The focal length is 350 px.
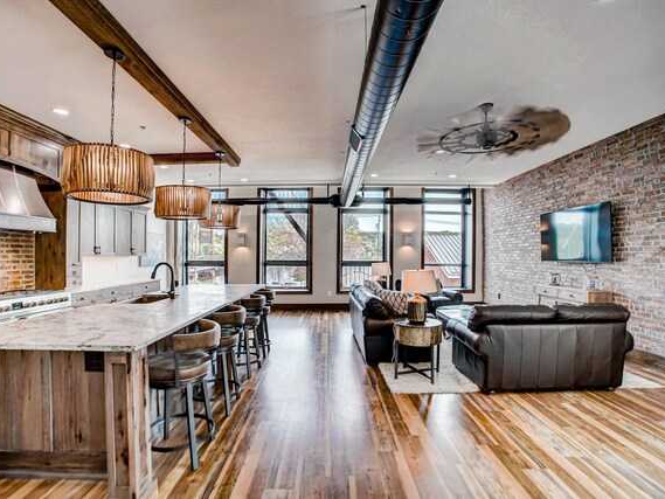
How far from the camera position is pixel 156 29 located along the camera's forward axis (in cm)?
236

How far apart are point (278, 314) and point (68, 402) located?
232 inches

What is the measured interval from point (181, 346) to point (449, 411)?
234cm

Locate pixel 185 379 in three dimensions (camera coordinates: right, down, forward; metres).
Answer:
(-0.92, 0.81, 2.14)

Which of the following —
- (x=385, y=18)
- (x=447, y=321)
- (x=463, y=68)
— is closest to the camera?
(x=385, y=18)

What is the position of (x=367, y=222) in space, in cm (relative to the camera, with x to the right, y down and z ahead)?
(89, -69, 887)

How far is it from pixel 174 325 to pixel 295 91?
2.38 metres

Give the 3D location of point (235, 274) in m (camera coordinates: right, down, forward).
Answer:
(-2.46, 0.62, 8.68)

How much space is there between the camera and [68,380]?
6.75 ft

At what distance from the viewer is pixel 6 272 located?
4222 mm

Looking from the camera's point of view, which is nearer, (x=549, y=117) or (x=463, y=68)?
(x=463, y=68)

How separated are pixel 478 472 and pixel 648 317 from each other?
3.76 meters

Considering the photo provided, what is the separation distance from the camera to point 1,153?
3649 mm

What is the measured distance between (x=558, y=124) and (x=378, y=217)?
16.1 ft

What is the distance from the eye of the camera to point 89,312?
262 centimetres

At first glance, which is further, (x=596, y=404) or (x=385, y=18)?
(x=596, y=404)

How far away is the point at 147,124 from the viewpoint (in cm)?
411

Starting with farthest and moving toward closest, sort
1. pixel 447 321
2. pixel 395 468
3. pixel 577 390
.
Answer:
pixel 447 321 > pixel 577 390 > pixel 395 468

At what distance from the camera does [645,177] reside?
174 inches

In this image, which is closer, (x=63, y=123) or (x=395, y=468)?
(x=395, y=468)

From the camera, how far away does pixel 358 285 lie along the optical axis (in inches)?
231

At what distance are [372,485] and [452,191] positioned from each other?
810 cm

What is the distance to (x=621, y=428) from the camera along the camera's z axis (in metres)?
2.80
